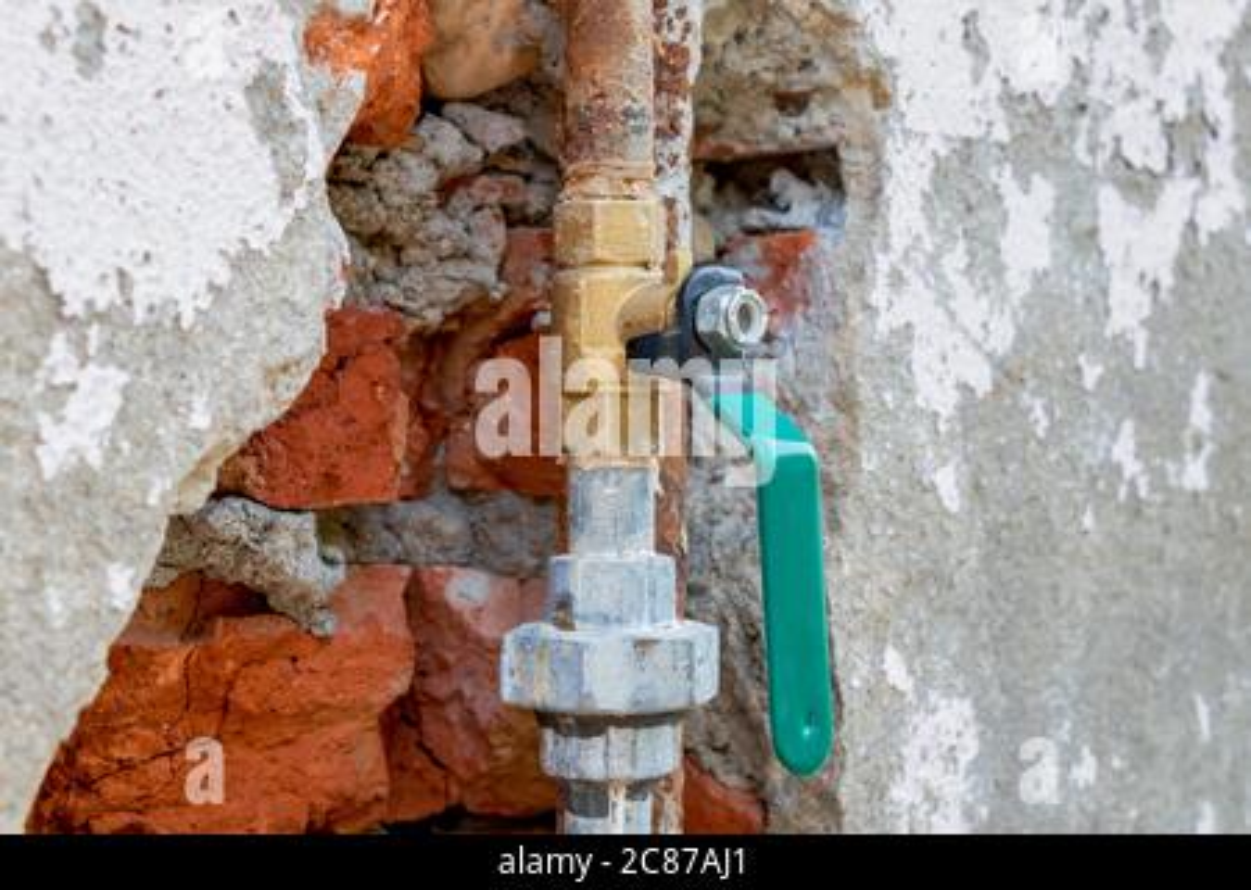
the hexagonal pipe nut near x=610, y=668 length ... 4.9 cm
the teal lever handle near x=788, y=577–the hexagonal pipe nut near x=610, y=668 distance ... 4.5 cm
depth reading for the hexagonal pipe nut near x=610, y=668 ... 57.0 cm
